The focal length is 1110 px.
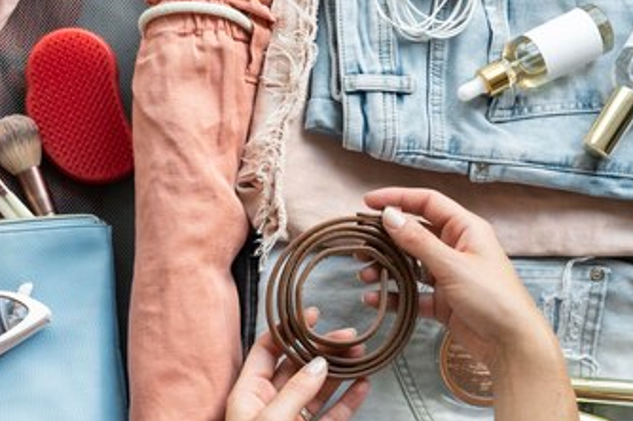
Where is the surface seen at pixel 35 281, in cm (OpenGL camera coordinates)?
(-23, -6, -88)

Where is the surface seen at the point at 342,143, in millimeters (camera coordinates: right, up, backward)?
(20, 54, -894)

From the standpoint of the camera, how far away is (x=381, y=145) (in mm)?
873

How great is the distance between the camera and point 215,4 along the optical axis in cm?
88

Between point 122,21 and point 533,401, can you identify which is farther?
point 122,21

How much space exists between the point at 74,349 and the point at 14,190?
0.54 ft

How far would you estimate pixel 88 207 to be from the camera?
0.96 meters

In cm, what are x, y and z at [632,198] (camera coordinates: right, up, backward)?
(25, 1, -91)

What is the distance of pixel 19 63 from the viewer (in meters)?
0.97

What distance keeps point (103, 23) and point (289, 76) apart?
196 mm

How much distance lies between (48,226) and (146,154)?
10 cm

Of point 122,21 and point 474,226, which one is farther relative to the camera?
point 122,21

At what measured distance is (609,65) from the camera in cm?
93

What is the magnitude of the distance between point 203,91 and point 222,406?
9.7 inches

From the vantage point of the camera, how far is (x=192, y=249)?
0.85 metres

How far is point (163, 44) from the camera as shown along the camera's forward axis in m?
0.88

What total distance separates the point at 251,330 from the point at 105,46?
28cm

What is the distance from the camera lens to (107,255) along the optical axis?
902 mm

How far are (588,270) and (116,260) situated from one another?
1.29ft

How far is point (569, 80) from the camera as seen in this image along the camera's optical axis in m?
0.92
